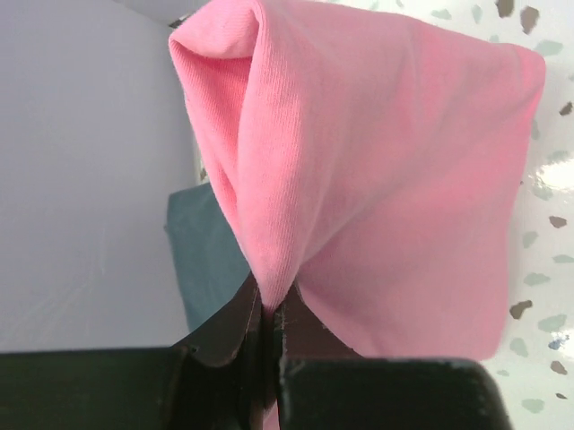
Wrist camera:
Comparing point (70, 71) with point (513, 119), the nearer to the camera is point (513, 119).
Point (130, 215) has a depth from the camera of 0.44 meters.
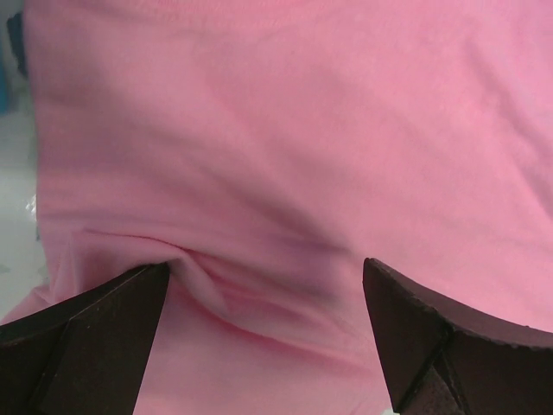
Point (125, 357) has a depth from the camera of 0.11 meters.
